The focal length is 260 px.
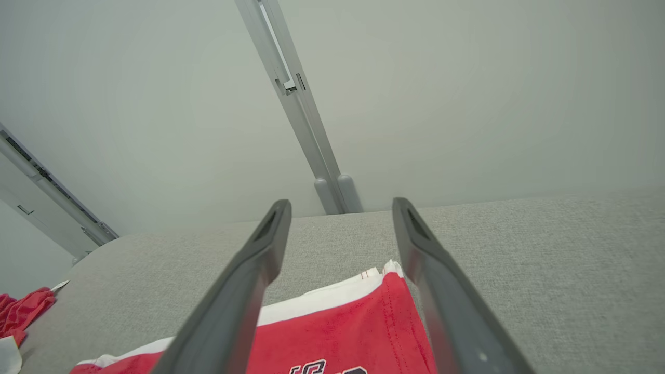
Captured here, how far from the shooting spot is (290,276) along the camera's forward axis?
284 millimetres

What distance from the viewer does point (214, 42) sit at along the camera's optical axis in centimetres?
53.3

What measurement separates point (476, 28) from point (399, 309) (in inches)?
18.51

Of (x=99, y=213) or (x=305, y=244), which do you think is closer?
(x=305, y=244)

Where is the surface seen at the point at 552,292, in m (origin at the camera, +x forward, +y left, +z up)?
(0.191, -0.169, -0.082)

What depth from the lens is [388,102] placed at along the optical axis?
0.53 m

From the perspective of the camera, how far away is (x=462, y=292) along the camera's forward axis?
67mm

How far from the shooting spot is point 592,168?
52.0cm

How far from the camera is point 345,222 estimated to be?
13.98 inches

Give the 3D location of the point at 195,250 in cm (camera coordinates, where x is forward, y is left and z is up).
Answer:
(39.1, 21.0, -9.9)

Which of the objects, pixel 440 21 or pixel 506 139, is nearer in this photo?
pixel 440 21

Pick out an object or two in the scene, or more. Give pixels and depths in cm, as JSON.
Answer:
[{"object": "garment", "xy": [337, 332], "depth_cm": 19.9}]

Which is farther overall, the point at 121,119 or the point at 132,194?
the point at 132,194

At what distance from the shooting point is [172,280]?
34.2 cm

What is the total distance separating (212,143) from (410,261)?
0.72 meters

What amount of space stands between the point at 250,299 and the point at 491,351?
0.190 feet

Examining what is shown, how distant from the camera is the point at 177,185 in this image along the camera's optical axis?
0.83 m

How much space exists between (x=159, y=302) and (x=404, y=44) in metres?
0.55
